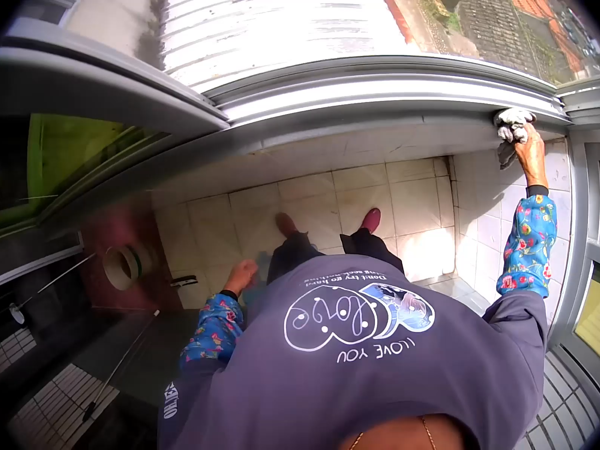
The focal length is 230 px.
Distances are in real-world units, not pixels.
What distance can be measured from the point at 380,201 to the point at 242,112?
37.52 inches

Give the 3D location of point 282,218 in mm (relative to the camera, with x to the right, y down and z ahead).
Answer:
(-89, -32, 1209)

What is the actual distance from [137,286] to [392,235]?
150.2cm

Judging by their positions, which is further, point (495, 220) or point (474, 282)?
point (474, 282)

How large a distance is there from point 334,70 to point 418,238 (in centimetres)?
108.2

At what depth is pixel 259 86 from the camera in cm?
33.4

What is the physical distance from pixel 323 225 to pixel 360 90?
949mm

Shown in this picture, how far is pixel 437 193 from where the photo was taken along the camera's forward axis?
1084mm

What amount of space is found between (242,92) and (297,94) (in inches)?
3.85

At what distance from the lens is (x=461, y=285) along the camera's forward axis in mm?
976

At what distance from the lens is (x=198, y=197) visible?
1.25 meters

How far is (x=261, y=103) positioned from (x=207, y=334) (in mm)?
403

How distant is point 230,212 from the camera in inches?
49.89

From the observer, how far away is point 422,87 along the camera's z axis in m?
0.29

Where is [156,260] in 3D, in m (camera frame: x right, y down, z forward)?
(-0.929, 0.223, 1.287)

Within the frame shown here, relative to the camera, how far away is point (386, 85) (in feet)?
1.00

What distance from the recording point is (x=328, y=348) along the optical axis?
181 millimetres

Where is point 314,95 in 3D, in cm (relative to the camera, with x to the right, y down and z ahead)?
(2.3, -20.4, 32.5)

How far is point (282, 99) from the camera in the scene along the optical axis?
13.12 inches
